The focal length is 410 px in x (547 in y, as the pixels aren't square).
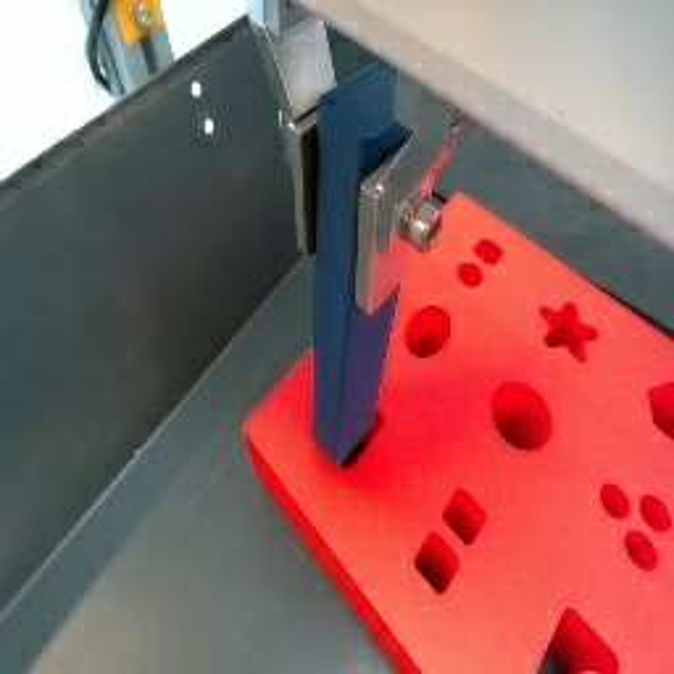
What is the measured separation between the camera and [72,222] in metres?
0.229

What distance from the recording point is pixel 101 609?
24.5cm

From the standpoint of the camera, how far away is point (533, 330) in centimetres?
27.4

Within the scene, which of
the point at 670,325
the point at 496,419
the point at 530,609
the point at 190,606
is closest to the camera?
the point at 530,609

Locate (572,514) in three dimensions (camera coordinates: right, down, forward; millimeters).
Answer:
(130, 71, 218)

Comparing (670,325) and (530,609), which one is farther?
(670,325)

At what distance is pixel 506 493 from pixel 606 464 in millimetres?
61

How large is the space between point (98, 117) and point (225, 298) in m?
0.125

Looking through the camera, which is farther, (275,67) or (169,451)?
(169,451)

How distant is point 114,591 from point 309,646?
0.122 metres

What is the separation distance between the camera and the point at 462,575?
20.5cm

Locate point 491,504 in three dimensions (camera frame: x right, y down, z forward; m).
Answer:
(0.088, 0.068, 0.222)

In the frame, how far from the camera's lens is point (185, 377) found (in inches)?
12.12

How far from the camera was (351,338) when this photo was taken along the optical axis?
0.164m

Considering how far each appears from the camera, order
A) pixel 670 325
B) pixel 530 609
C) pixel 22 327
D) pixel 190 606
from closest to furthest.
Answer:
pixel 530 609, pixel 22 327, pixel 190 606, pixel 670 325

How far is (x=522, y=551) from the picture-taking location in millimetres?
210

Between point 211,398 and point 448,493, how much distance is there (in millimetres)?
179

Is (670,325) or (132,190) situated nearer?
(132,190)

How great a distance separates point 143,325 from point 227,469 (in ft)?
0.306

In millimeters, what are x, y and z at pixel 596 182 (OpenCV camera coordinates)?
(43, -18, 65)

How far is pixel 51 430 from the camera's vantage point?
244 millimetres

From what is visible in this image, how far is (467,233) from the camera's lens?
318 mm

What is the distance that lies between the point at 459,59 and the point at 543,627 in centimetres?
20.2
